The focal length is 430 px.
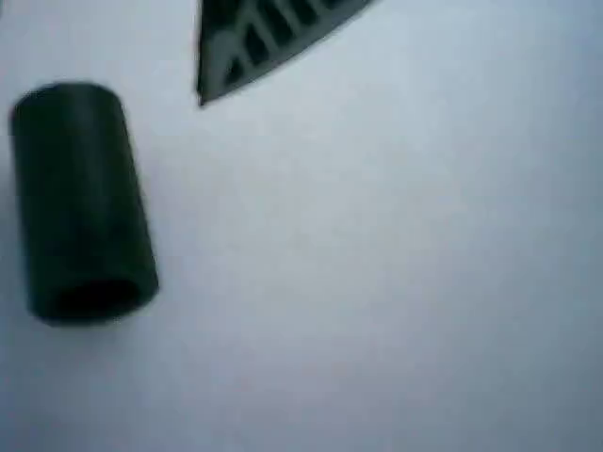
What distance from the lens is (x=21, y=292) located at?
0.311 ft

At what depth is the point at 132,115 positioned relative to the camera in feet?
0.336

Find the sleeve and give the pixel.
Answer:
(79, 199)

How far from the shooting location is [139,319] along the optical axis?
9.7cm

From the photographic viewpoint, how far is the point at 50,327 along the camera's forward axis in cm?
9.5

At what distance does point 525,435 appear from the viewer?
0.109 meters

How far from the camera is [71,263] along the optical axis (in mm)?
71

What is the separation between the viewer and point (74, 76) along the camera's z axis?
0.101m

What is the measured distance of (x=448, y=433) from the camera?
106 millimetres
